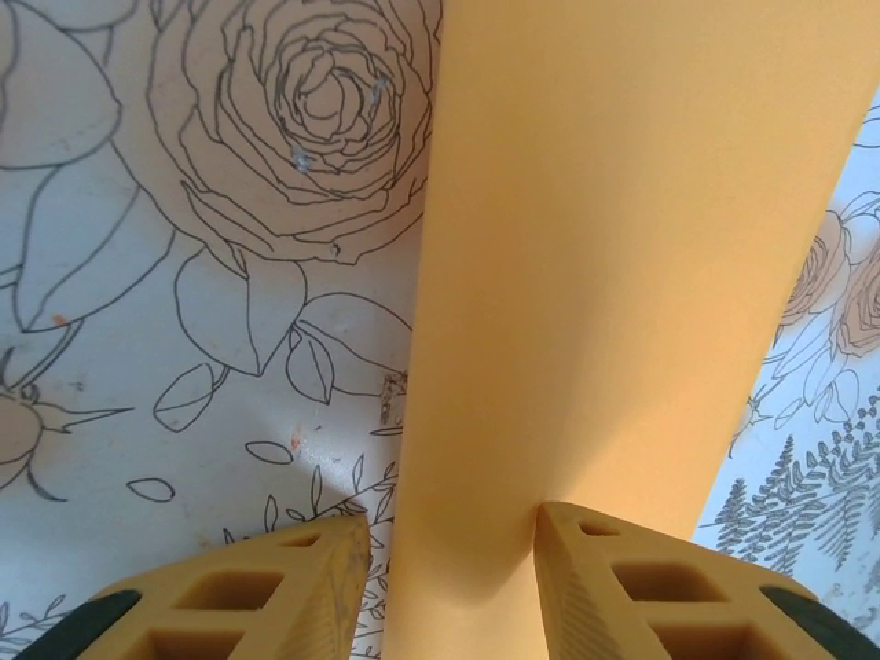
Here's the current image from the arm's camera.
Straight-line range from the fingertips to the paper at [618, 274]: 5.3 centimetres.
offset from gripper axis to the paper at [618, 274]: Right by 2.8 centimetres, then up by 4.2 centimetres.
